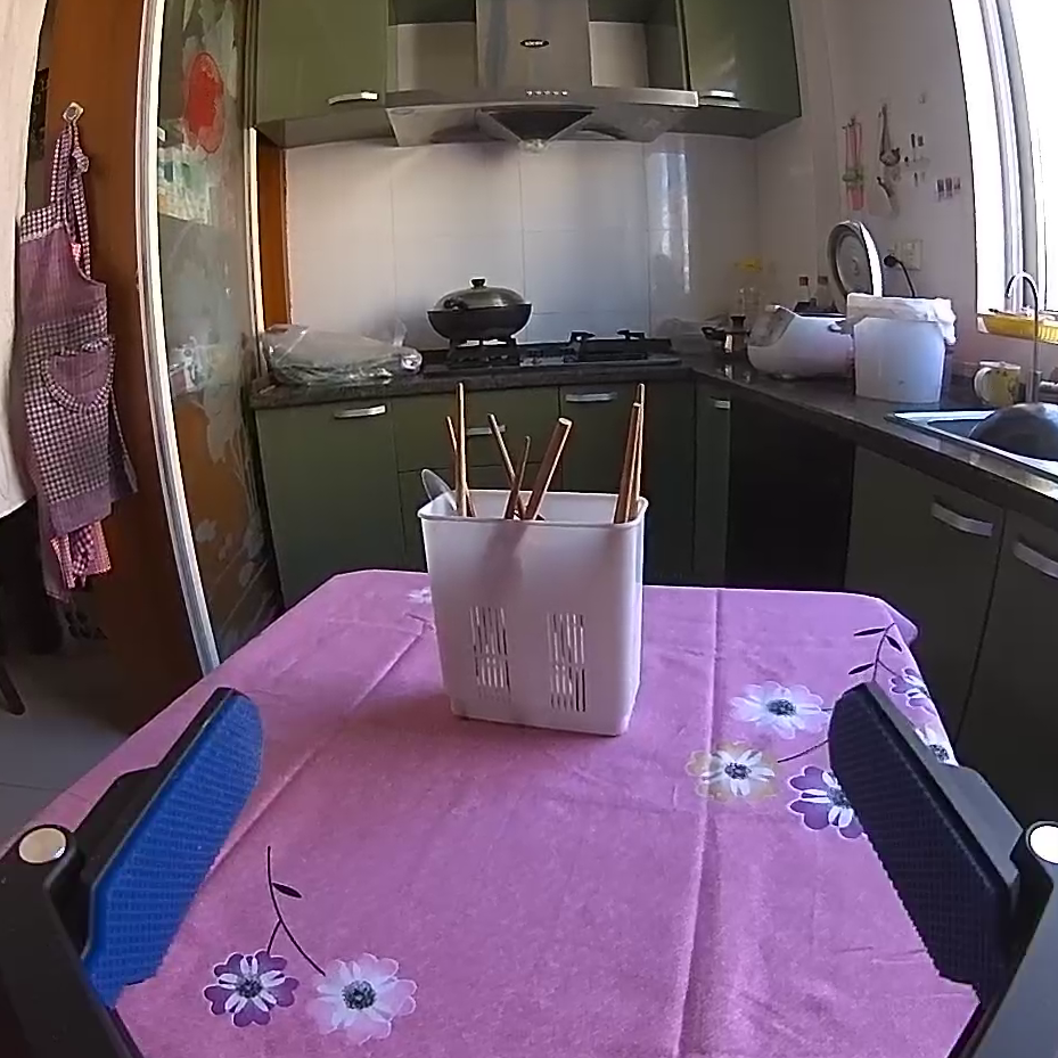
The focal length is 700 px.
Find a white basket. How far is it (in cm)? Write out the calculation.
Position in the image: (540, 604)
Edges: (432, 607), (641, 615)
Size in the image = sqrt((641 - 432)^2 + (615 - 607)^2) = 209 px
True size ≈ 14.1 cm
Depth = focal length * true size / size in the image = 700 * 14.1 / 209 = 47.2 cm
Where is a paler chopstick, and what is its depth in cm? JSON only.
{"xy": [552, 459], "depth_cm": 41.7}
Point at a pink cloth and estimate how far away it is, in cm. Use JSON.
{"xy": [654, 989], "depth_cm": 26.8}
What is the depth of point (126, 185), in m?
1.187
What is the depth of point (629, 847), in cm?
36.6
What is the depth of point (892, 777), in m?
0.086
